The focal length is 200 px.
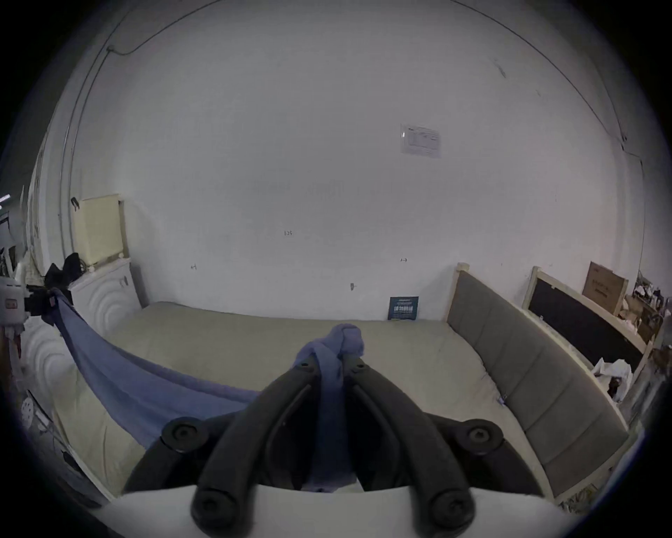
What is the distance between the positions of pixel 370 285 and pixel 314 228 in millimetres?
420

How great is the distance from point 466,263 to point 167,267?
188.5 centimetres

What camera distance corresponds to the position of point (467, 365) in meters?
0.645

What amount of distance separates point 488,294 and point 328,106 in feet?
3.787

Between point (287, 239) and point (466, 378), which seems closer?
point (466, 378)

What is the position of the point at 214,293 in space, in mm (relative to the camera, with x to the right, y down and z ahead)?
(-762, 151, 1089)

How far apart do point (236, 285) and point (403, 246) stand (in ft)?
3.148

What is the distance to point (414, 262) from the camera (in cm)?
101.7

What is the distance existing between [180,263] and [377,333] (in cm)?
127.2

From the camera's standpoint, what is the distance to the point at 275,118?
79.0 cm

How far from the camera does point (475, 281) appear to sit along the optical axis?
2.682ft

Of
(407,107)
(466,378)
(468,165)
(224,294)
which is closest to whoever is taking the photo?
(466,378)

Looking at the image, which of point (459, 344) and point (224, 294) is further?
point (224, 294)

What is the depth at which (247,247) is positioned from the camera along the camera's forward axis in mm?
1002

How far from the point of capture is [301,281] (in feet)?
3.466

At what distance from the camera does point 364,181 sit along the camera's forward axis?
0.896 m

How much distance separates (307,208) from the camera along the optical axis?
0.940 m

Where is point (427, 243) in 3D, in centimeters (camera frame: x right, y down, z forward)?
(48.5, -13.9, 98.4)

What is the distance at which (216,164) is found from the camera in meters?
0.862

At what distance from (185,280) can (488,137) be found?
209.5cm

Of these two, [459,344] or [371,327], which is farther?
[371,327]

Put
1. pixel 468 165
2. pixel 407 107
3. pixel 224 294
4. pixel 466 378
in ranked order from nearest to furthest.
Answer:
pixel 466 378
pixel 407 107
pixel 468 165
pixel 224 294

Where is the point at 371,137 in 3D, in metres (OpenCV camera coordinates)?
(0.170, -0.640, 0.822)
